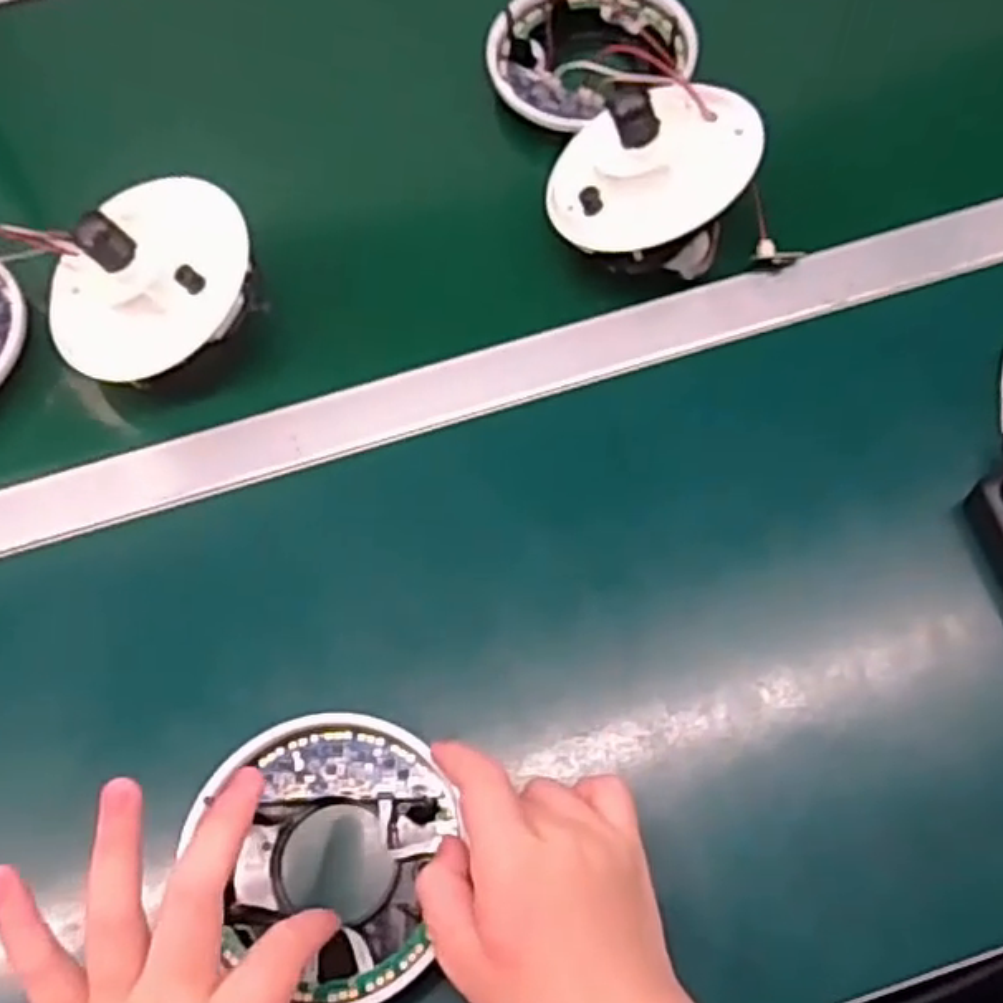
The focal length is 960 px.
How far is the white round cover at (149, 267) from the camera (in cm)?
52.9
